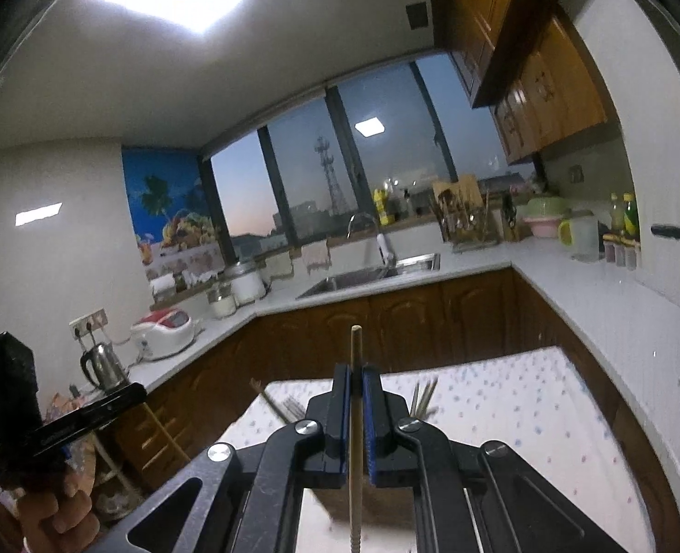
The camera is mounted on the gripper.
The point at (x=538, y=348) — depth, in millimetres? 812mm
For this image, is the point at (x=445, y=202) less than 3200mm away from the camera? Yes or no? yes
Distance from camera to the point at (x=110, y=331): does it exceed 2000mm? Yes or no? no
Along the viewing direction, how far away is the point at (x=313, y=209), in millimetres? 2140mm
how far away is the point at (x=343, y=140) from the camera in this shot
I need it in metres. 1.945m
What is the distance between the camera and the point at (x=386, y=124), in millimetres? 1821mm
